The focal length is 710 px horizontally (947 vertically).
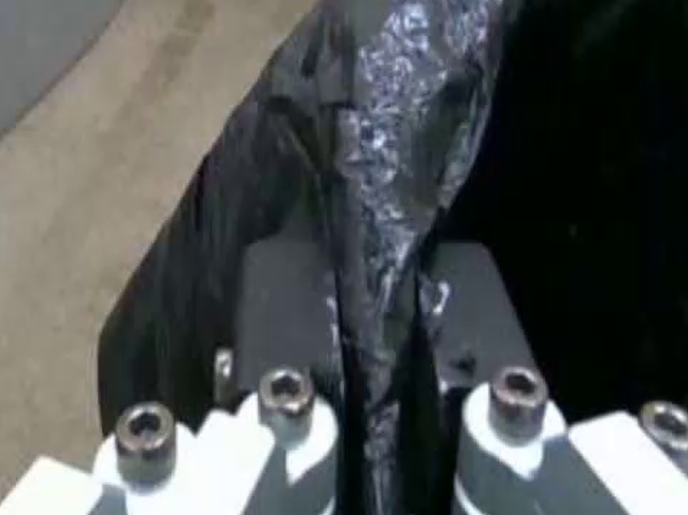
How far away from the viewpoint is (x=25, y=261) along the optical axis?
66.1 cm

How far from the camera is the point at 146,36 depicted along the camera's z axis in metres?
0.945

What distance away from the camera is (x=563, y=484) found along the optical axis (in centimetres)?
7.6

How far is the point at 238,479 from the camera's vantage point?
0.233ft

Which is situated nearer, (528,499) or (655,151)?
(528,499)

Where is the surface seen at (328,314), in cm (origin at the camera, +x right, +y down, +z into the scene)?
(-0.2, 0.6, 9.7)

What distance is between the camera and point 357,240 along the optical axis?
0.330ft

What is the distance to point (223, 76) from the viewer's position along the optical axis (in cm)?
93.0

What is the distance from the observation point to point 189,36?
97.0 centimetres

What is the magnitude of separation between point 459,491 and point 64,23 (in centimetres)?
84.3

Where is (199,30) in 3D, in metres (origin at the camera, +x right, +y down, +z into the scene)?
(-0.206, -0.243, 0.986)

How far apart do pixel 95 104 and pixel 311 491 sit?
0.825 meters

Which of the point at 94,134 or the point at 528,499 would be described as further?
the point at 94,134

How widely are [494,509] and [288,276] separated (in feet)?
0.126

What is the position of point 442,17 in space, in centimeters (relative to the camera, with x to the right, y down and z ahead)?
(1.7, -3.1, 12.1)

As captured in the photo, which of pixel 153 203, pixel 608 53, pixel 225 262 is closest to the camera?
pixel 225 262

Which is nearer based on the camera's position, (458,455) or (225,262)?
(458,455)

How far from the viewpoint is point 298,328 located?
94 millimetres

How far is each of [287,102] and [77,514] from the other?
2.70 inches

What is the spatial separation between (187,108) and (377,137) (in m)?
0.798

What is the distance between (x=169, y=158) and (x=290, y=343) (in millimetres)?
743

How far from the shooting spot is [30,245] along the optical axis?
26.59 inches

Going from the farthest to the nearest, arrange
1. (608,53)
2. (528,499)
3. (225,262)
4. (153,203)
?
(153,203), (608,53), (225,262), (528,499)
